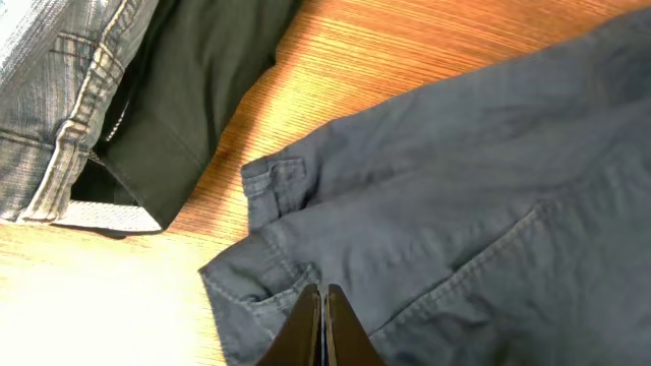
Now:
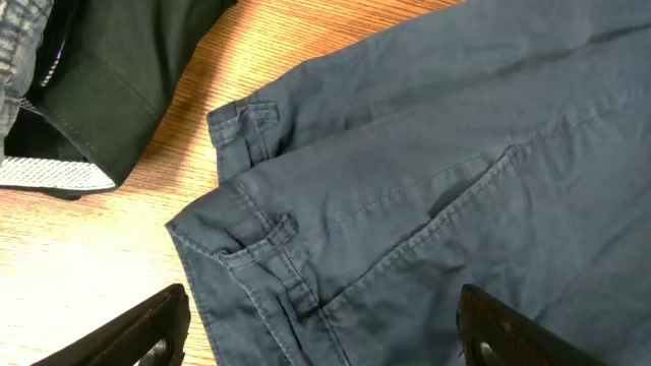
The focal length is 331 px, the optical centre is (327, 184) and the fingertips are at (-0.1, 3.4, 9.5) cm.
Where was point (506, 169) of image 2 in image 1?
[534, 224]
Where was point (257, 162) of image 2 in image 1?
[285, 212]
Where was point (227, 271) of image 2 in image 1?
[253, 317]
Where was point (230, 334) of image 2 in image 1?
out of view
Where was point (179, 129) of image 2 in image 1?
[218, 176]
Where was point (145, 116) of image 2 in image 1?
[192, 168]
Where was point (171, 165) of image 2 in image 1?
[209, 208]
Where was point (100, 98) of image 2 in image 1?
[154, 152]
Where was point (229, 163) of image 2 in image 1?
[259, 213]
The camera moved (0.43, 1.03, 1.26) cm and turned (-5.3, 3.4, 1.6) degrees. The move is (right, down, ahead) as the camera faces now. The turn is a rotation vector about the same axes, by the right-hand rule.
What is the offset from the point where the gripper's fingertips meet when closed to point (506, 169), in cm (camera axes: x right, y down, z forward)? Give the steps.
Match in image 1: (534, 224)
Lens distortion: small, but there's too little parallax to triangulate reliably
Depth by eye ≈ 22.1 cm
Right of the camera = (x − centre x) × depth ÷ focal length = (506 − 327) × 22.1 ÷ 331 = 12.0 cm
Down from the camera = (y − centre y) × depth ÷ focal length = (169 − 184) × 22.1 ÷ 331 = -1.0 cm
From the fingertips = (right, down, depth) − fingertips = (12.0, -1.0, 22.1) − (-0.1, 3.4, 9.5) = (12.1, -4.4, 12.6) cm
Would closing now pinch that exact spot? no
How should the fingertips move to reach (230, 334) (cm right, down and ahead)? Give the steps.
Match in image 1: out of view, so can't triangulate
Depth by eye ≈ 19.2 cm
Right of the camera = (x − centre x) × depth ÷ focal length = (230 − 327) × 19.2 ÷ 331 = -5.6 cm
Down from the camera = (y − centre y) × depth ÷ focal length = (334 − 184) × 19.2 ÷ 331 = 8.7 cm
From the fingertips = (right, down, depth) − fingertips = (-5.6, 8.7, 19.2) − (-0.1, 3.4, 9.5) = (-5.5, 5.3, 9.7) cm
Would closing now pinch that exact spot? no
